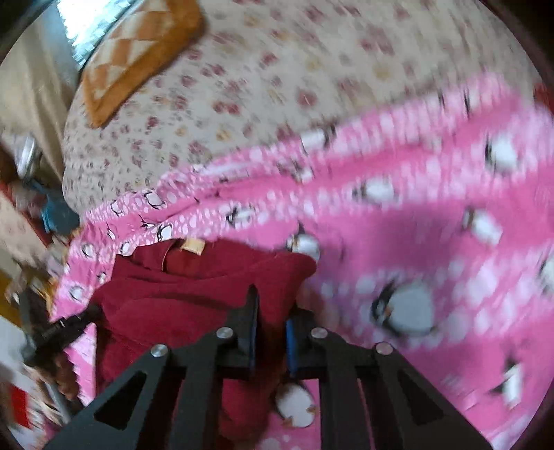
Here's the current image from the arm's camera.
Checking: how far is the floral cream sheet at pixel [243, 96] from my camera right now?
(A) 5.5 in
(B) 1.4 in
(C) 10.7 in
(D) 2.8 in

(C)

The surface at [169, 154] or the tan label at pixel [192, 246], farther from camera?
(A) the tan label at pixel [192, 246]
(B) the surface at [169, 154]

(B)

Say whether the surface at [427, 173] sits closer to the lens than the surface at [261, 100] does.
(A) No
(B) Yes

(B)

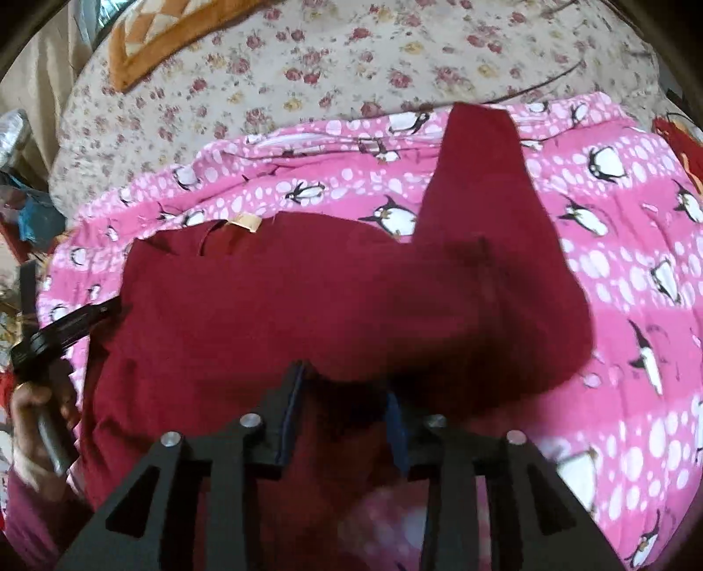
Checking: how far is the surface at [189, 402] from my camera right now?
(A) 3.3 in
(B) 6.2 in

(B)

The red shirt at pixel [273, 307] or the cream tag at pixel [246, 220], farther from camera?
(A) the cream tag
(B) the red shirt

(A)

Say whether the surface at [515, 169] sits closer to the lens than the surface at [566, 298] does.
(A) Yes
(B) No

(B)

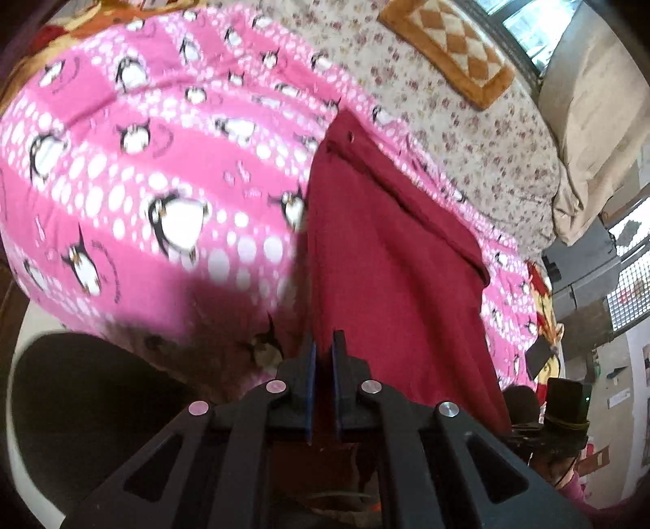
Checking: how far is the pink blanket at pixel [134, 163] from my camera right now?
(A) 6.2 in
(B) 3.8 in

(A)

The surface at [368, 401] or the surface at [476, 89], farther from camera?
(A) the surface at [476, 89]
(B) the surface at [368, 401]

(A)

Say whether the surface at [273, 269] sits closer to the lens than the surface at [231, 90] does.
(A) No
(B) Yes

(B)

